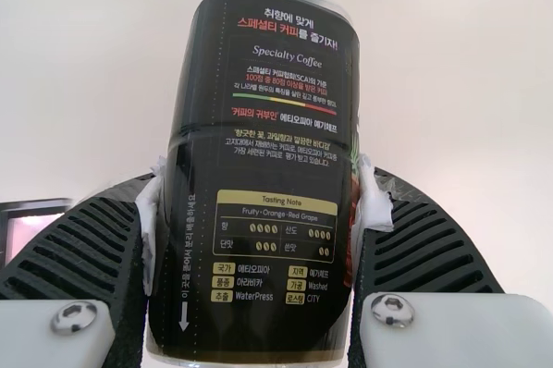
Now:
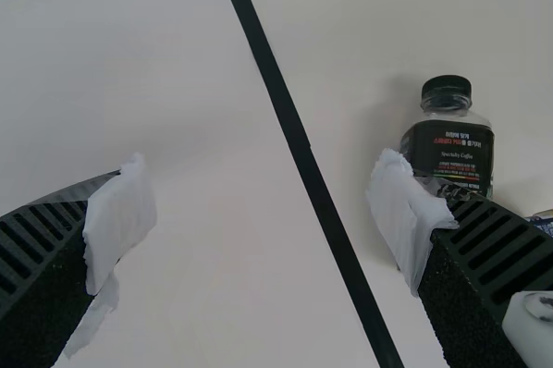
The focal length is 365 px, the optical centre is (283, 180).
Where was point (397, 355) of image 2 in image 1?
out of view
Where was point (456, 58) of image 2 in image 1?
out of view
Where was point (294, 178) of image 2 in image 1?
out of view
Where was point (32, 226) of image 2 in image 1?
on the gripper
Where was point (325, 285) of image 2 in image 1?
out of view
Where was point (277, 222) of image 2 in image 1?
out of view
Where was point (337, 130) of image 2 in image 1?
out of view
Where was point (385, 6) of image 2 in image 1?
out of view
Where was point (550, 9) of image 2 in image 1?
out of view
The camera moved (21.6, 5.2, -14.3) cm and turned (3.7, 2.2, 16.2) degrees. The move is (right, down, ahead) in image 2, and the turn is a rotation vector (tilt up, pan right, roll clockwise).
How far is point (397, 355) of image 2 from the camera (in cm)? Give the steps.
Same point in image 1: out of view, so can't triangulate
Depth by eye ≈ 30.7 cm
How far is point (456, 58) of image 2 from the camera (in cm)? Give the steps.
Same point in image 1: out of view, so can't triangulate
Depth by eye ≈ 36.2 cm
